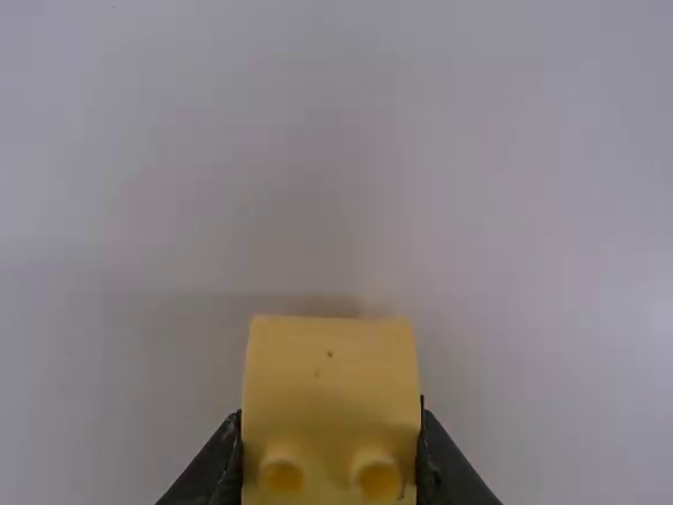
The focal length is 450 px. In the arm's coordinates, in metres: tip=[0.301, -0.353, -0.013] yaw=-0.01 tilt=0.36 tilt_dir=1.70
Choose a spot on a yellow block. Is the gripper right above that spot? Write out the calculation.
Yellow block: at (330, 392)
Spot straight below the gripper: (317, 439)
Offset right in the image ~ 0.003 m
Offset up in the image ~ 0.014 m
Image right, in the arm's axes = (cos(yaw), sin(yaw)) = (cos(-0.01), sin(-0.01)) = (1.000, -0.010)
Image up, in the arm's axes = (-sin(yaw), cos(yaw)) = (0.010, 1.000)
Move = offset right * image right + offset up * image up = 0.003 * (1.000, -0.010) + 0.014 * (0.010, 1.000) = (0.003, 0.014) m
Target = tip + move = (0.301, -0.353) + (0.003, 0.014) = (0.304, -0.339) m
Length of the move = sqrt(0.003**2 + 0.014**2) = 0.014 m
Lined up (within 0.02 m)? 0.014 < 0.02, so yes
